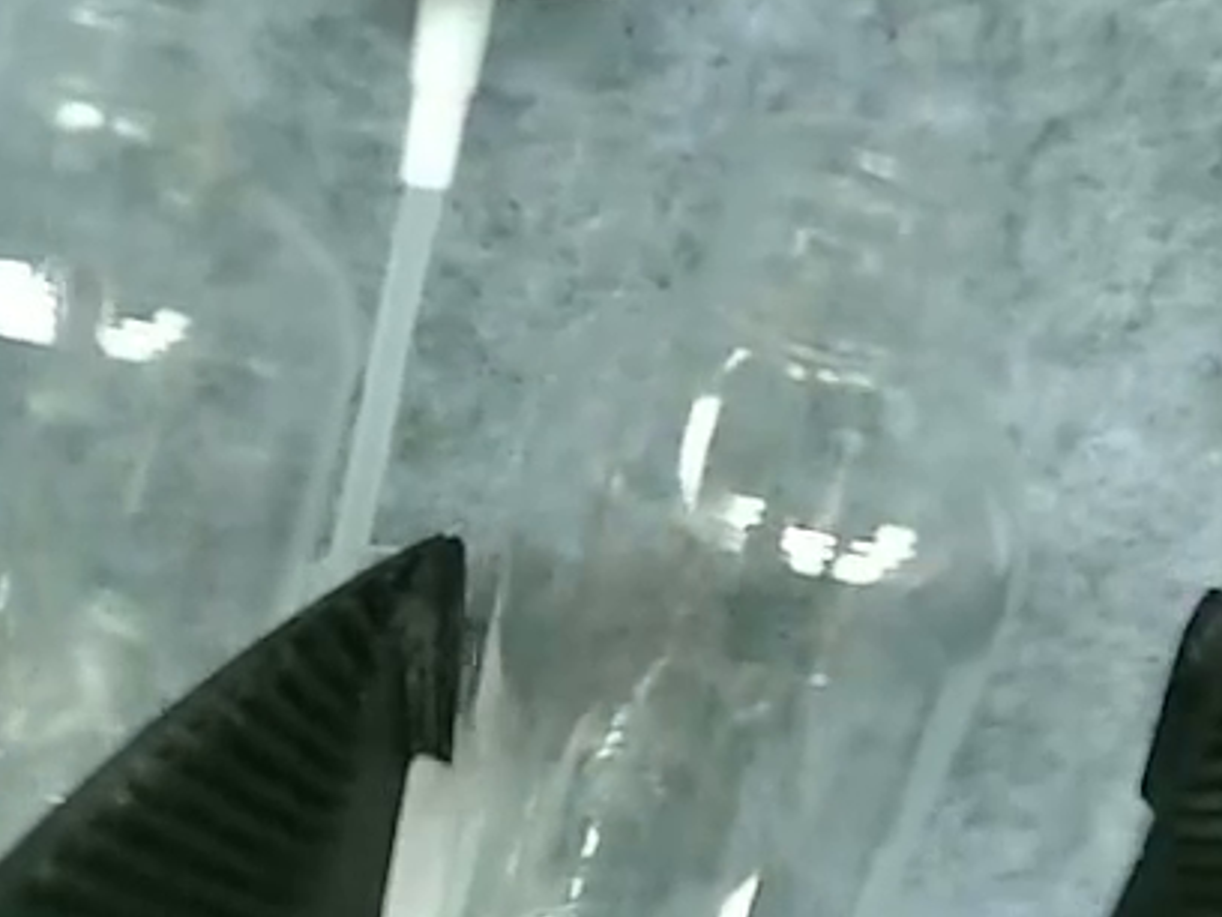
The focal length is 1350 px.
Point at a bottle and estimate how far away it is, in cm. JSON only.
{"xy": [738, 651], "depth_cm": 14.6}
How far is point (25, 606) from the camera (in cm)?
14.6
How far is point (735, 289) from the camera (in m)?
0.125
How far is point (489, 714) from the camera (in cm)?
14.4
